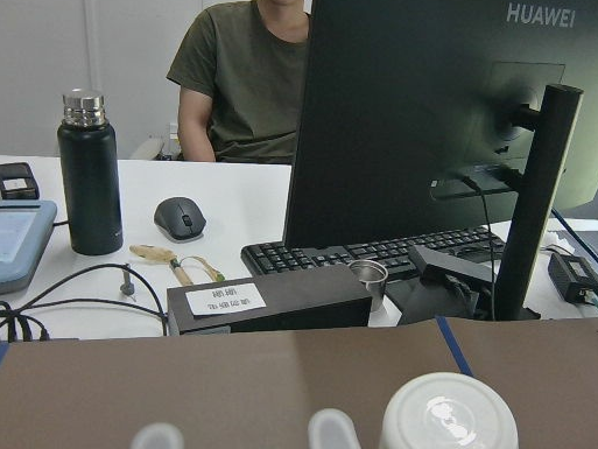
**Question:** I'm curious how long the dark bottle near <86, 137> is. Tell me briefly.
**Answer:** About 0.231 m.

